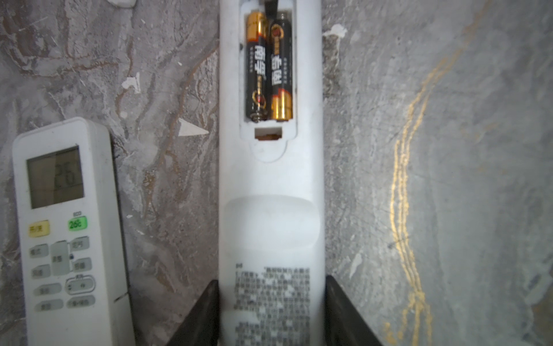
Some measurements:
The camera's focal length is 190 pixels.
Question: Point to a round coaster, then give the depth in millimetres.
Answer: not in this picture

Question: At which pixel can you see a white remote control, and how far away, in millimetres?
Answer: (271, 209), 82 millimetres

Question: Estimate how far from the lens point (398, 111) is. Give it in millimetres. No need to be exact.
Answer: ~95 millimetres

